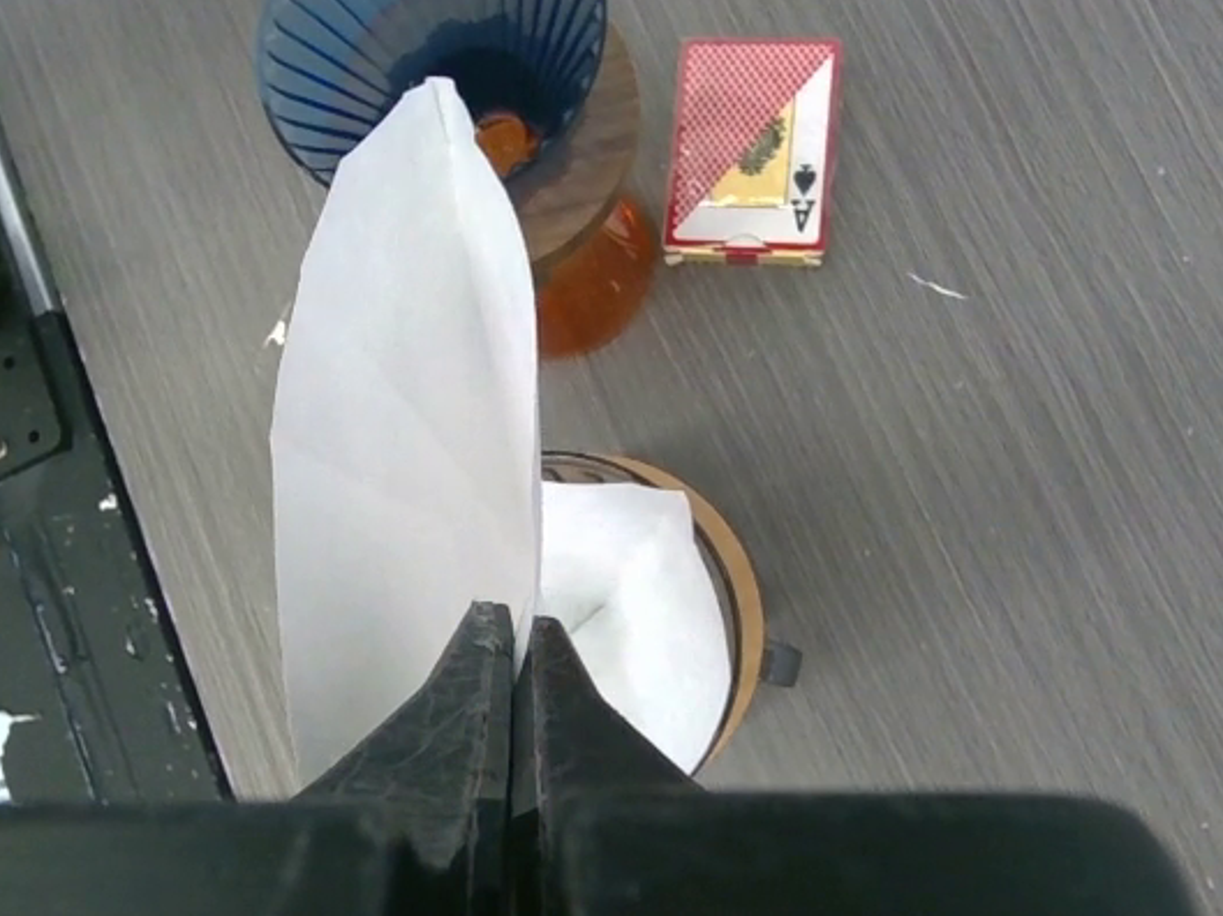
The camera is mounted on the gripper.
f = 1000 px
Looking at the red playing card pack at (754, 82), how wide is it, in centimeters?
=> approx. 6.4 centimeters
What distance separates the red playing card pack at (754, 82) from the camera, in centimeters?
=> approx. 41.4 centimeters
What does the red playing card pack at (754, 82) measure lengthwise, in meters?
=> approx. 0.094 meters
